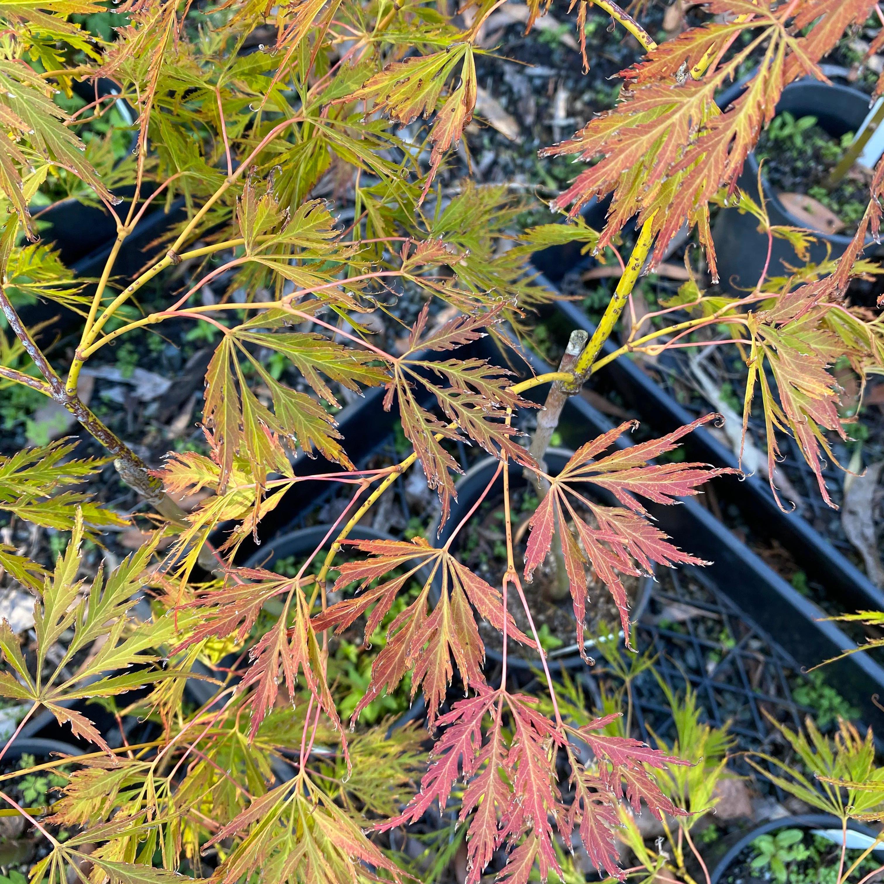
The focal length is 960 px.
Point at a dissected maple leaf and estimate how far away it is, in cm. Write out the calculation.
Location: (614, 524)
Edge pixels: (530, 579), (708, 415)
Apparent size = √((708 − 530)² + (579 − 415)²) = 242 px
Real size ≈ 9.0 cm
Distance from the camera = focal length × real size / apparent size = 960 × 9.0 / 242 = 35.7 cm
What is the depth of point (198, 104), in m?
0.399
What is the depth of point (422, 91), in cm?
35.0
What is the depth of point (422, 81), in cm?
35.2
